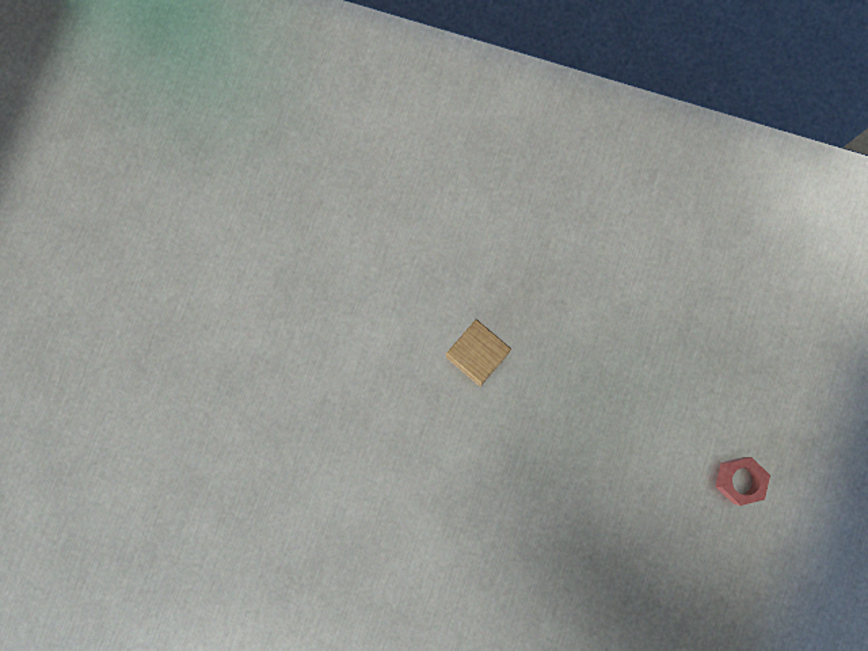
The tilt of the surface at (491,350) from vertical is 90°.
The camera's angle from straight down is 8°.
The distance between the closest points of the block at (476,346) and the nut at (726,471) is 7.2 inches.
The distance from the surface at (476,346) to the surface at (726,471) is 8.2 inches.
